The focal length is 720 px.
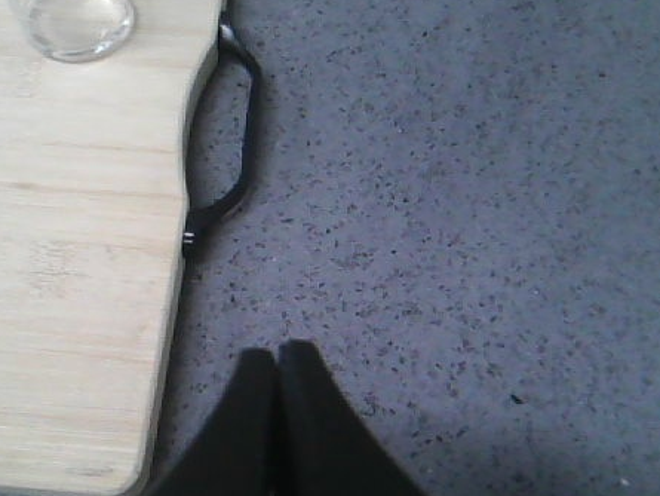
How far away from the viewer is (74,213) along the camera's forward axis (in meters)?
0.257

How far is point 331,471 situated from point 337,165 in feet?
0.729

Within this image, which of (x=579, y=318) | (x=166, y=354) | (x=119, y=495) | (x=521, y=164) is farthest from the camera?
(x=521, y=164)

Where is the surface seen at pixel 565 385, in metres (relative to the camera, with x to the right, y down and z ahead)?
(0.081, 0.047, 0.262)

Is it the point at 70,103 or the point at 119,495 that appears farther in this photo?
the point at 70,103

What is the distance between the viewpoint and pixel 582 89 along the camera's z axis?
1.055 feet

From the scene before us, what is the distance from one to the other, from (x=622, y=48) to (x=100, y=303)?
253 millimetres

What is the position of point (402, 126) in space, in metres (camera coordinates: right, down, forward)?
(0.031, -0.051, 0.306)

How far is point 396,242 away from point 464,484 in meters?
0.088

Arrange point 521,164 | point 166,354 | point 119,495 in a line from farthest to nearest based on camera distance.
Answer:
point 521,164 > point 166,354 > point 119,495

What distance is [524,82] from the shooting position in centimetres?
32.1

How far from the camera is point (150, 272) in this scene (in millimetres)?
249

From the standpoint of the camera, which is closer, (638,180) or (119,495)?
(119,495)

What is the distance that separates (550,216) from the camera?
0.292 metres

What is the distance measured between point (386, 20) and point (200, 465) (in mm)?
286

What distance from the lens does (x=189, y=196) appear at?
26.8cm

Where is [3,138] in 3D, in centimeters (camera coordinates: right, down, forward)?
(-12.4, -4.1, 26.9)

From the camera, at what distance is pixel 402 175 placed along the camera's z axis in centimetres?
29.5

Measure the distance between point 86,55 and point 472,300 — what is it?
0.594 feet

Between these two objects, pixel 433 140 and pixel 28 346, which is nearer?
pixel 28 346

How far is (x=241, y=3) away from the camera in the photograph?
1.087 feet

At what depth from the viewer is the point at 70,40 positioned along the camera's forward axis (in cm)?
28.9

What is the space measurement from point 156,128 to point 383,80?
0.103 metres
